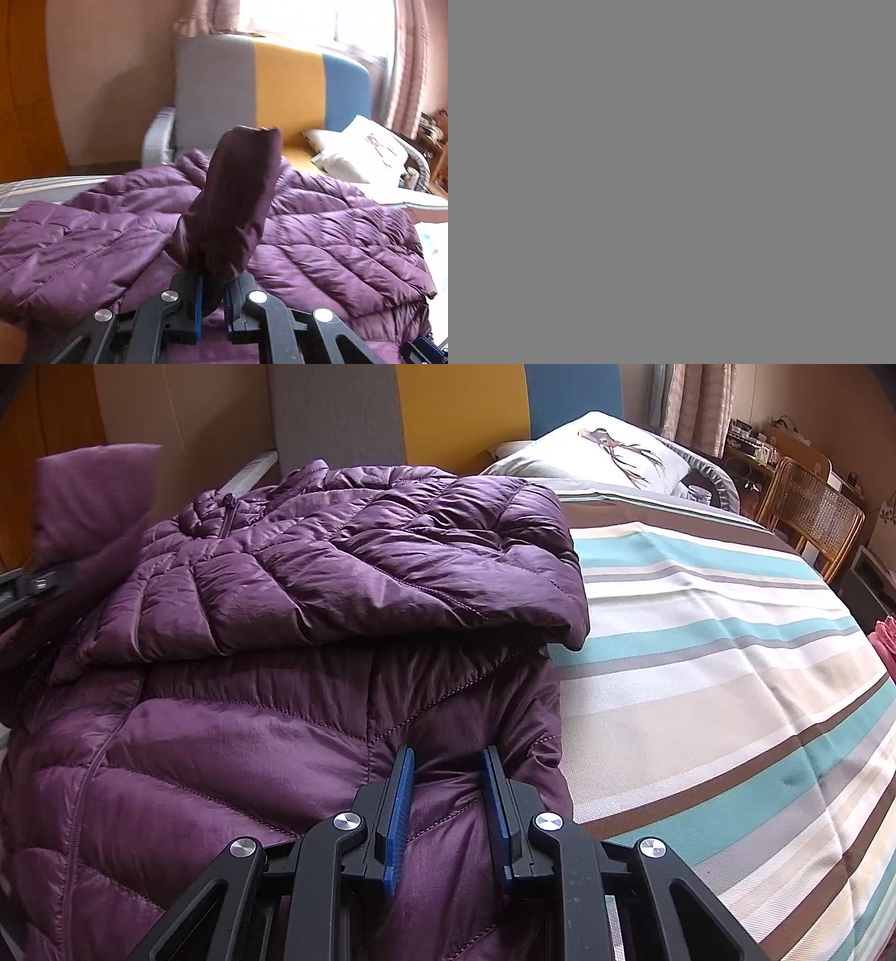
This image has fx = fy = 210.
Find the distance between pixel [198, 237] and the camera.
Options: 3.7 in | 2.2 in
=> 3.7 in
Let me know the depth of pixel [114, 167].
Options: 54.1 in | 24.6 in | 11.2 in
=> 54.1 in
Less than 10 in between the lens and the headboard located at [272, 85]?
Options: Yes | No
=> No
Distance between pixel [72, 51] and the headboard located at [272, 85] please
Options: 50.2 in | 96.1 in
=> 50.2 in
What's the range from the camera to pixel [72, 51]?
Options: 12.0 in | 37.4 in | 21.2 in | 65.9 in
=> 37.4 in
